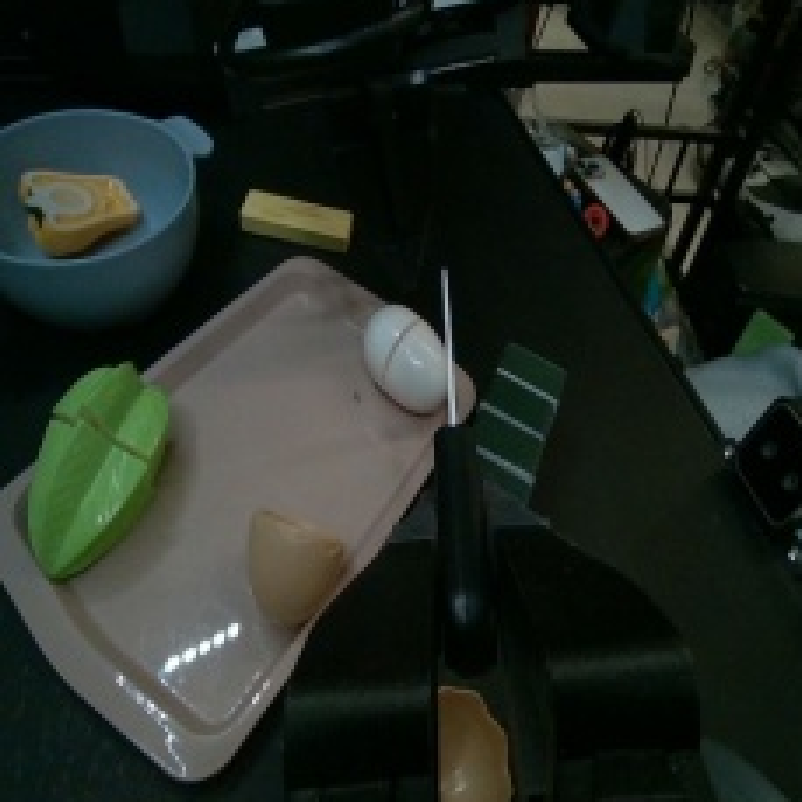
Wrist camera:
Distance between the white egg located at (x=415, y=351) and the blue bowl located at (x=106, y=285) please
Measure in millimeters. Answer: Approximately 188 mm.
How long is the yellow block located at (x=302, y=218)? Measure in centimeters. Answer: Approximately 8.5 cm.
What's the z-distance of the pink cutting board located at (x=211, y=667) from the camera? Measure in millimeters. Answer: Approximately 264 mm.
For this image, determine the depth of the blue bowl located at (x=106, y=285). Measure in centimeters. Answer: Approximately 32.8 cm.
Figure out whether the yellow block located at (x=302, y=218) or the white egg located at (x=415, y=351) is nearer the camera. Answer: The white egg.
